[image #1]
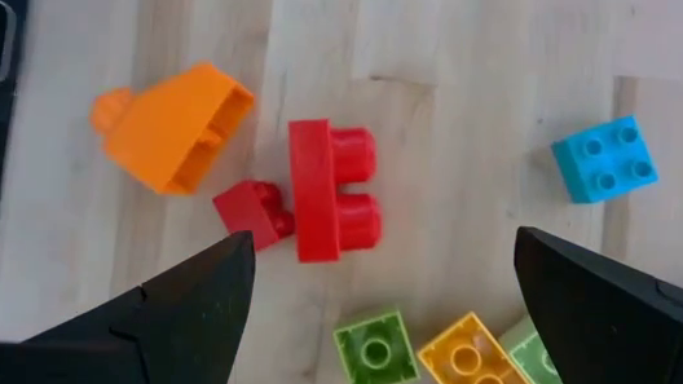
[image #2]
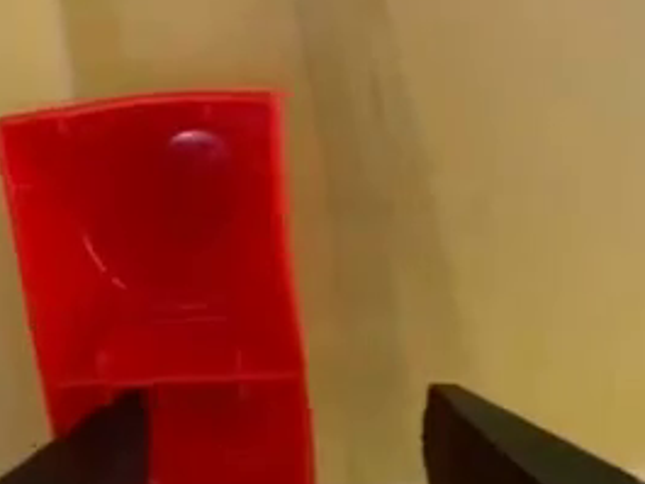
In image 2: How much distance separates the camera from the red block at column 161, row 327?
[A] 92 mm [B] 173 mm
[A] 92 mm
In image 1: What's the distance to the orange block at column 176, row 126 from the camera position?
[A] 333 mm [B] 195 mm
[B] 195 mm
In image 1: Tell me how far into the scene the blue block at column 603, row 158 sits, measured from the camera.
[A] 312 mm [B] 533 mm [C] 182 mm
[C] 182 mm
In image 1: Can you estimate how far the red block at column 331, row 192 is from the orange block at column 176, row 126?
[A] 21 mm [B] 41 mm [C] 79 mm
[C] 79 mm
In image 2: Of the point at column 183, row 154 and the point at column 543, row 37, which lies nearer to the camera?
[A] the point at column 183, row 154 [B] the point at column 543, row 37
[A] the point at column 183, row 154
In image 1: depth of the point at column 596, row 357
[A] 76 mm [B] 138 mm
[A] 76 mm
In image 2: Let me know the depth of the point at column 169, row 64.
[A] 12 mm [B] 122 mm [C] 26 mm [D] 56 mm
[B] 122 mm
